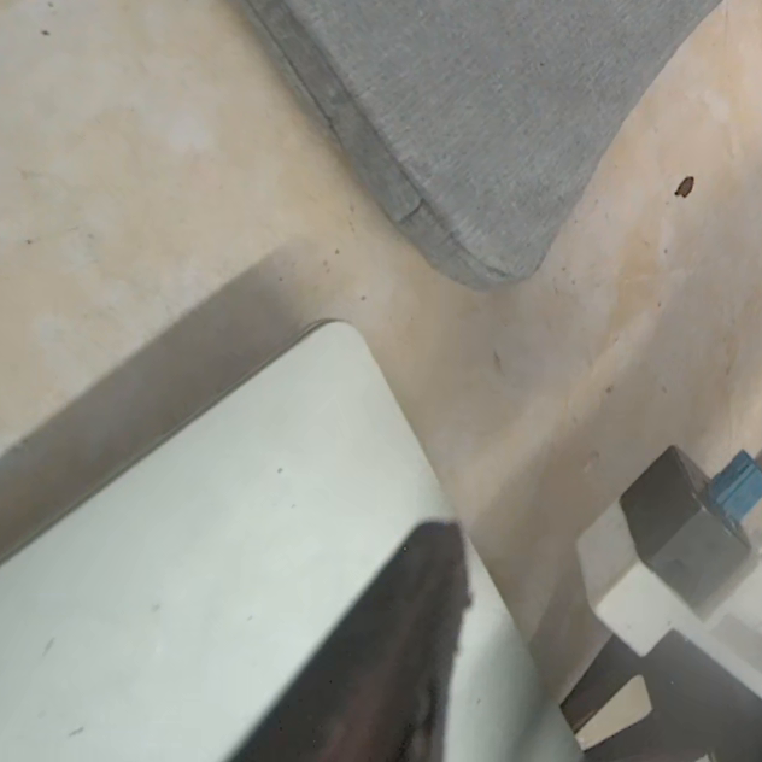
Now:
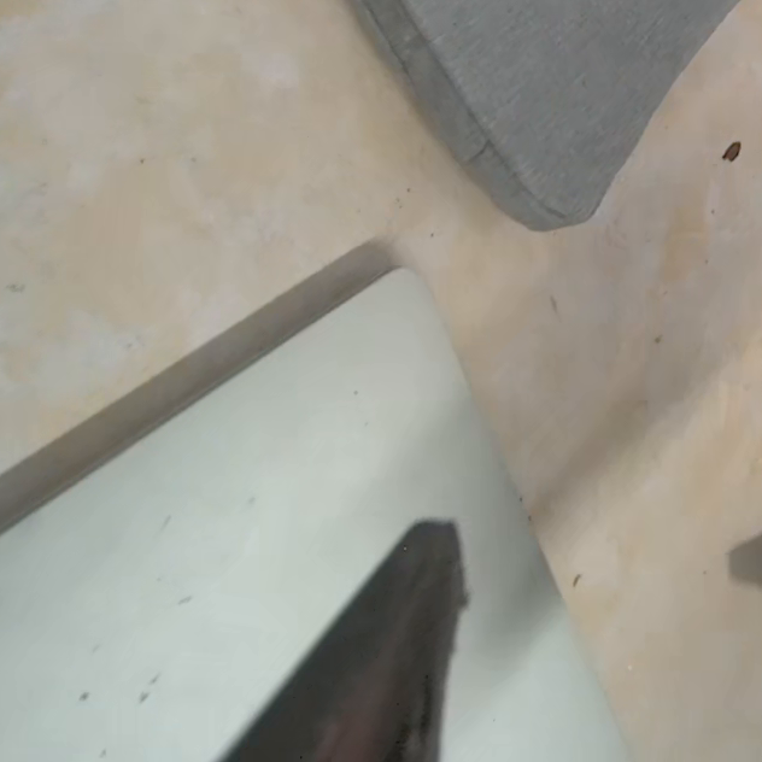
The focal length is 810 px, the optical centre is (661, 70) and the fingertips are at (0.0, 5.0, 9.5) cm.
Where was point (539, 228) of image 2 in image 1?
[480, 287]
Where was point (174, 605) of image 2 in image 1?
[62, 739]
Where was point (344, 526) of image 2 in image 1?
[270, 622]
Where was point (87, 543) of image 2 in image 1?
out of view
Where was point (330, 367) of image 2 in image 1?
[249, 445]
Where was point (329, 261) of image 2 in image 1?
[247, 334]
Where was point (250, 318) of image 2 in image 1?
[153, 404]
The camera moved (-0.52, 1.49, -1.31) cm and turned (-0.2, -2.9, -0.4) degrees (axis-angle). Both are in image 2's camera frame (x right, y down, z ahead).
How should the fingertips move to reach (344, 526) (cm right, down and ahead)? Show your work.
In image 1: (270, 622)
Lens distortion: small
Without the rotation = (270, 622) rotated by (0.2, 2.9, 0.4) degrees = (317, 603)
Shift in y = 603 - 526 = 77 px
Pixels from centre = 603 - 70 = 533 px
Depth = (focal length * move down - pixels from centre * move ahead) / shift = (810 * 1.49 - 533 * (-1.31)) / 77 = (1206.9 - (-698.23)) / 77 = 1905.13 / 77 = 24.7 cm
Right of the camera ~ -9.8 cm
Down from the camera ~ 13.0 cm
Offset = (right, down, depth) - fingertips = (-9.8, 13.0, 24.7) - (0.0, 5.0, 9.5) = (-9.8, 8.0, 15.2) cm
Would the fingertips close on that exact spot? no
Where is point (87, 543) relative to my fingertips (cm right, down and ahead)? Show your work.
In image 1: out of view, so can't triangulate
Estimated depth ~ 20.2 cm
Right of the camera ~ -14.4 cm
Down from the camera ~ 11.1 cm
Offset = (right, down, depth) - fingertips = (-14.4, 11.1, 20.2) - (0.0, 5.0, 9.5) = (-14.4, 6.1, 10.7) cm
Would the fingertips close on that exact spot? no
